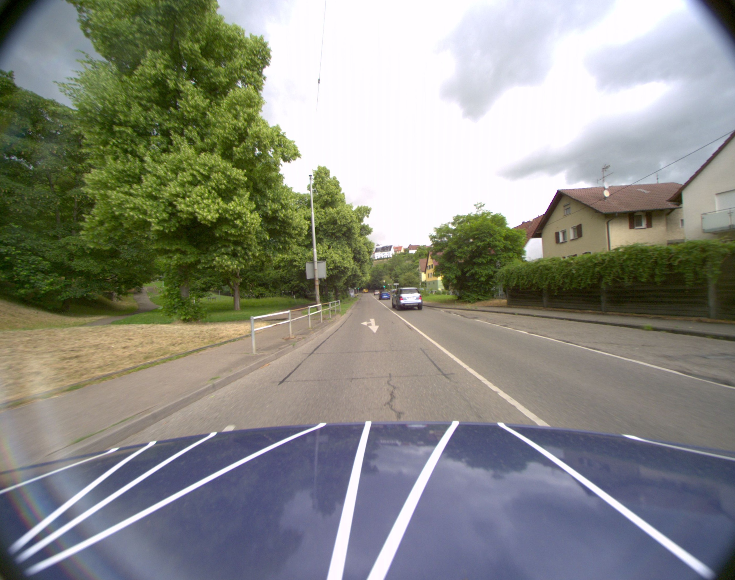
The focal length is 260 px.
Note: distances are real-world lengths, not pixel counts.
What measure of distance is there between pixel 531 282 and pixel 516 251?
16.3 feet

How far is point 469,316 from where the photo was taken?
47.3 ft

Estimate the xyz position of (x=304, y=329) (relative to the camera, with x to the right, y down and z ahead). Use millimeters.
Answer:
(-2769, 1576, 11016)

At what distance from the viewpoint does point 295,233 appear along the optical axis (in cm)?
1100

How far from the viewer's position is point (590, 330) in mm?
8534

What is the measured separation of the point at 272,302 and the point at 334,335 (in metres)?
32.8

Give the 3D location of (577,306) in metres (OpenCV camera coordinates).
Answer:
(9.44, 0.60, 11.69)

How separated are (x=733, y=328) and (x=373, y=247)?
108 feet

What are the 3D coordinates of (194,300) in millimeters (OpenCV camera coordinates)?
(-7246, 314, 10698)

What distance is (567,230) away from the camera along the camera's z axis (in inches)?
964

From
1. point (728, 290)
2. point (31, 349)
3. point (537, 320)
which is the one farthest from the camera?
point (537, 320)

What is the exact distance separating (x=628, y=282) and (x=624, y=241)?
621 inches

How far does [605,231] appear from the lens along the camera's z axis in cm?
2055

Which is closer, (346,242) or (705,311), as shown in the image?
(705,311)

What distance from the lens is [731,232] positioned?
1462 cm

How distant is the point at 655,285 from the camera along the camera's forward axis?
28.7ft

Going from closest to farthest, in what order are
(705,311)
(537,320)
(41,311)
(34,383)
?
1. (34,383)
2. (705,311)
3. (537,320)
4. (41,311)

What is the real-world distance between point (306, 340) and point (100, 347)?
540 cm

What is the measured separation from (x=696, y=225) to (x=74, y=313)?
47.4m

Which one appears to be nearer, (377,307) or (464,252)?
(464,252)

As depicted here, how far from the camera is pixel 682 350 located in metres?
5.76

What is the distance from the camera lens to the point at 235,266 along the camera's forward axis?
9082 millimetres

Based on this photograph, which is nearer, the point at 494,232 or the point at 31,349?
the point at 31,349
